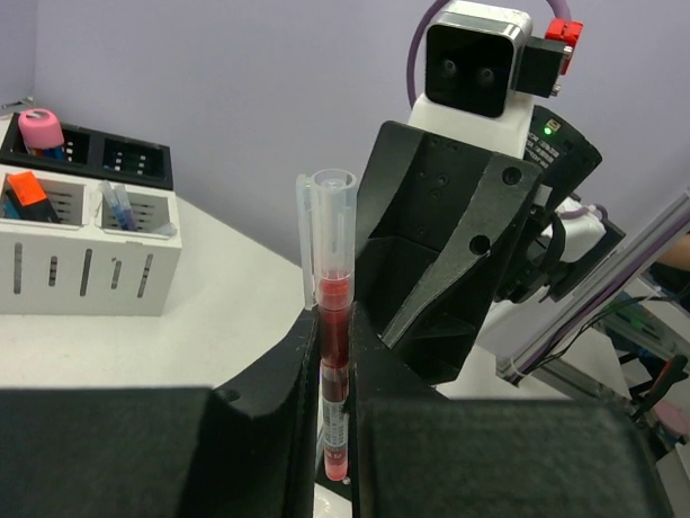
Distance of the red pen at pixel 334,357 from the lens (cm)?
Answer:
14.4 cm.
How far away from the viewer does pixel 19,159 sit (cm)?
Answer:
50.7 cm.
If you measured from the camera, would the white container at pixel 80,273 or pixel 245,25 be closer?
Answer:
The white container at pixel 80,273.
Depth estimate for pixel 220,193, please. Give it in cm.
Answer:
82.2 cm.
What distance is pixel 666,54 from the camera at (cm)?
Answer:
52.9 cm.
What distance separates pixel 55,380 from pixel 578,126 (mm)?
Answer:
719 mm.
